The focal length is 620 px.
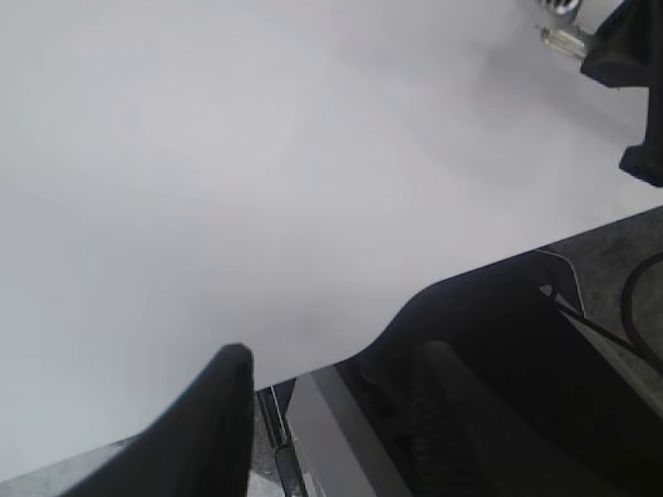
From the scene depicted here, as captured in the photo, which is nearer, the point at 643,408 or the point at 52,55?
the point at 52,55

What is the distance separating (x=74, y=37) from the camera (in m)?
0.29

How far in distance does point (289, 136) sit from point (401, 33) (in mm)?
80

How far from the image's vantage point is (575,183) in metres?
0.35

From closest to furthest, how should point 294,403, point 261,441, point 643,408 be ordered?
point 643,408 < point 294,403 < point 261,441

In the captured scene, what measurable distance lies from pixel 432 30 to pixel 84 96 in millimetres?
180

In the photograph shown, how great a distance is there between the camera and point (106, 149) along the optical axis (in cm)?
30.1

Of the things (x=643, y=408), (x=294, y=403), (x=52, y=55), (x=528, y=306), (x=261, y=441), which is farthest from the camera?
(x=261, y=441)

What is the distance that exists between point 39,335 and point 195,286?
3.06 inches

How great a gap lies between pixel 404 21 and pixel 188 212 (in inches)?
5.90

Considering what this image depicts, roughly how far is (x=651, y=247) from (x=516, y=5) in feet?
3.60

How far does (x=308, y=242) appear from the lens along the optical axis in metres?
0.32

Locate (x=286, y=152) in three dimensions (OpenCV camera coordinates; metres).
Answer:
(-0.023, -0.050, 0.317)

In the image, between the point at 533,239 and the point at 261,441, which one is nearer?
the point at 533,239

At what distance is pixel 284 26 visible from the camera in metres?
0.31

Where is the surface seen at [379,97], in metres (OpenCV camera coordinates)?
(0.025, -0.080, 0.323)

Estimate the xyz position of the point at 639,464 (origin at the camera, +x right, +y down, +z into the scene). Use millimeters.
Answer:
(271, 190, 561)

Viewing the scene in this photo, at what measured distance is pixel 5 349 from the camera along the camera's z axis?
0.30 m

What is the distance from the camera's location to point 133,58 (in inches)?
11.78

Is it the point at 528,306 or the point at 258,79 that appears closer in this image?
the point at 258,79

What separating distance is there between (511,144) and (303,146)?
0.12 metres

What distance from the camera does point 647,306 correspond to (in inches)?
49.94

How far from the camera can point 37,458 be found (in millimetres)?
310
